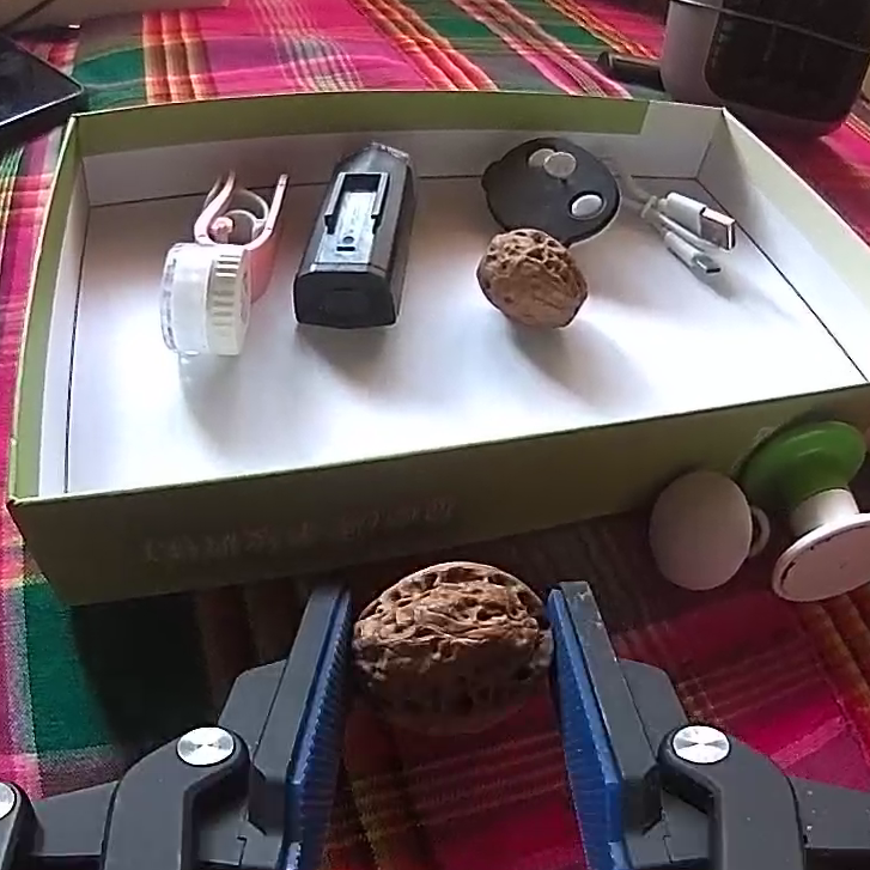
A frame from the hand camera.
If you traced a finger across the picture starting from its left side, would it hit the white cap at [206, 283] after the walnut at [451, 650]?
no
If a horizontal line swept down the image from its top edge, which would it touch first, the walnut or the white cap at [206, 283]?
the white cap
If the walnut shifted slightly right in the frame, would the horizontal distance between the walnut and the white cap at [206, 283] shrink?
no
